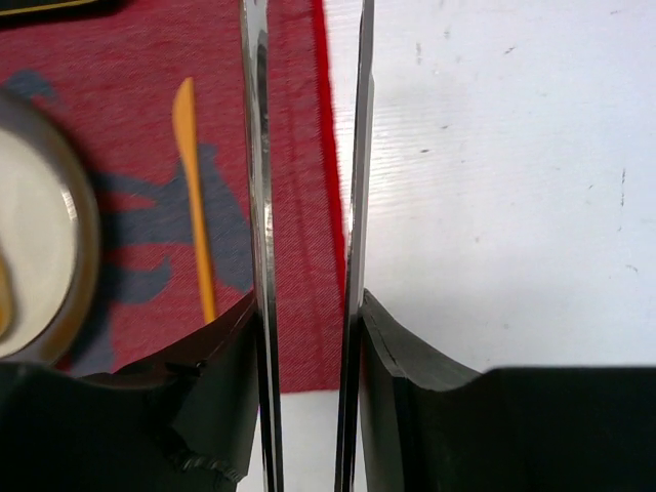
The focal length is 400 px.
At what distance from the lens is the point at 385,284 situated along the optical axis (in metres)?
0.292

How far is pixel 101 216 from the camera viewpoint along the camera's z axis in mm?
286

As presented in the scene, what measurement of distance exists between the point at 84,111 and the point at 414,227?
249mm

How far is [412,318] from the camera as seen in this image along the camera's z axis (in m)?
0.292

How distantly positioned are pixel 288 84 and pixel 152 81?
0.316 feet

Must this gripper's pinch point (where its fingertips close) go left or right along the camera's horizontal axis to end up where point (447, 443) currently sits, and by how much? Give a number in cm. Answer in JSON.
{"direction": "right", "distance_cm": 2.0}

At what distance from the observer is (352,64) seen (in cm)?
28.4

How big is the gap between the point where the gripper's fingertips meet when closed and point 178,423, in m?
0.091

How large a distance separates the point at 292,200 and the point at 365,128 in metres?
0.073

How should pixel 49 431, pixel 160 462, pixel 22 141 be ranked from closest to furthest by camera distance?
pixel 49 431, pixel 160 462, pixel 22 141

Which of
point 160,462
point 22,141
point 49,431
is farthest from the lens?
point 22,141

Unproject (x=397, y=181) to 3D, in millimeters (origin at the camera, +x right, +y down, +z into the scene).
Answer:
(49, -50, 288)

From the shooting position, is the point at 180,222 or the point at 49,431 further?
the point at 180,222

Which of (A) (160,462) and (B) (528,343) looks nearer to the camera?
(A) (160,462)

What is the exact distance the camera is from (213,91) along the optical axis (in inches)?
11.02

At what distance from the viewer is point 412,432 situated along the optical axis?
5.5 cm

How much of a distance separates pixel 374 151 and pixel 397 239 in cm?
6.5

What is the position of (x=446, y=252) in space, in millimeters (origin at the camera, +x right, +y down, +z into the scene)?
(85, 0, 289)

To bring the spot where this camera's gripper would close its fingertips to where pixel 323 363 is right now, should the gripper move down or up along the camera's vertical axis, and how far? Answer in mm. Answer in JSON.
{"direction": "down", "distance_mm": 62}

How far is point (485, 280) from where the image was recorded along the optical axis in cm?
28.9

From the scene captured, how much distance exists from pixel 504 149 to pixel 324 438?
9.80 inches

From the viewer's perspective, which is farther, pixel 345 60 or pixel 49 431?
pixel 345 60

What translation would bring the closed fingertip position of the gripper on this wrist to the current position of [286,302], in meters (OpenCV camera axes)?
(-0.023, 0.019, 0.136)

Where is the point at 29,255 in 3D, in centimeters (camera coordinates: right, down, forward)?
(-21.3, 0.2, 28.2)

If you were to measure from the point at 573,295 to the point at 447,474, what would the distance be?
28.9 cm

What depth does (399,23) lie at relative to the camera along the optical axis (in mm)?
282

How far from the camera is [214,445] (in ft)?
0.262
